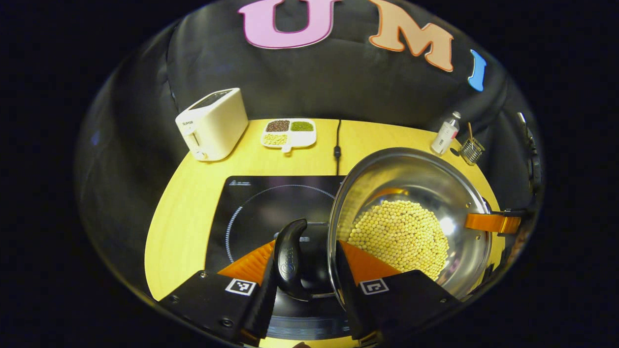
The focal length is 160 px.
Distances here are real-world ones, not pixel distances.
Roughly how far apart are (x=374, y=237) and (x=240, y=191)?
230 mm

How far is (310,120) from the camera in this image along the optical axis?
480 millimetres

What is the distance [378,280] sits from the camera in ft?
0.206

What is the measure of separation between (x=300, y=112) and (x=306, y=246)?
47.2cm

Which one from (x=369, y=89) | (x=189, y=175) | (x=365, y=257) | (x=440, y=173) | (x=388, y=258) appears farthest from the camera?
(x=369, y=89)

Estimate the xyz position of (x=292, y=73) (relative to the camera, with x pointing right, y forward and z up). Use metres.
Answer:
(-0.049, 0.377, 0.341)

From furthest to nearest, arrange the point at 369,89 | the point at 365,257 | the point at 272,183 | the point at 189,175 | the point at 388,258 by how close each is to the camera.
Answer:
the point at 369,89 → the point at 189,175 → the point at 272,183 → the point at 388,258 → the point at 365,257

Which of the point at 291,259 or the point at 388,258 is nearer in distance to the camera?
the point at 291,259

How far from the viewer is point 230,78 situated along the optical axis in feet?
1.231

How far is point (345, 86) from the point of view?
409 millimetres

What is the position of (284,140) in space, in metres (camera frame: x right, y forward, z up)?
(-0.066, 0.409, 0.102)

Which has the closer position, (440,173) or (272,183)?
(440,173)

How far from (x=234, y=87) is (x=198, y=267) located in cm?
57.1

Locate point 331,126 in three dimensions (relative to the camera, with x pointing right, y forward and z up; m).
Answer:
(0.070, 0.487, 0.176)

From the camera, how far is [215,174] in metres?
0.337

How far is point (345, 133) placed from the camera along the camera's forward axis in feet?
1.510

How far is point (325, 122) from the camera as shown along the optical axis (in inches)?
19.77

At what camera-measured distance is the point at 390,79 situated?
0.361 m

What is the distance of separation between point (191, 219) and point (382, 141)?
1.838 ft

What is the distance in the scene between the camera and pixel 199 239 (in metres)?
0.220

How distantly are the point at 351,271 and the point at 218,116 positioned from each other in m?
0.388

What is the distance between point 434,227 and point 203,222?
415 mm

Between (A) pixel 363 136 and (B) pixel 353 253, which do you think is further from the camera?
(A) pixel 363 136
